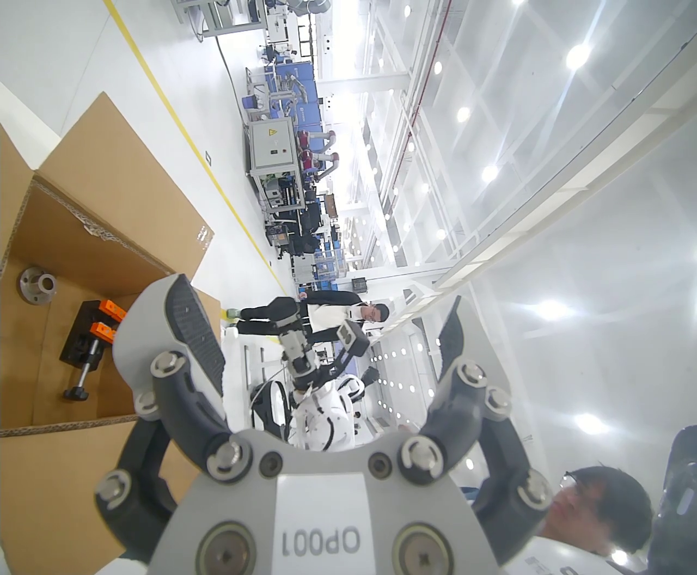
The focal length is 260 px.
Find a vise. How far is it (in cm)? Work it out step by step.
Location: (90, 345)
Opposite edges: (66, 340), (102, 356)
Apparent span = √((102 − 66)² + (356 − 340)²) = 39 px
Real span ≈ 5.3 cm
Depth = focal length × real span / apparent span = 260 × 5.3 / 39 = 35.3 cm
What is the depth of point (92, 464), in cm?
23.8
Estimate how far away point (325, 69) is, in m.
5.963
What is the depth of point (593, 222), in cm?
272.1
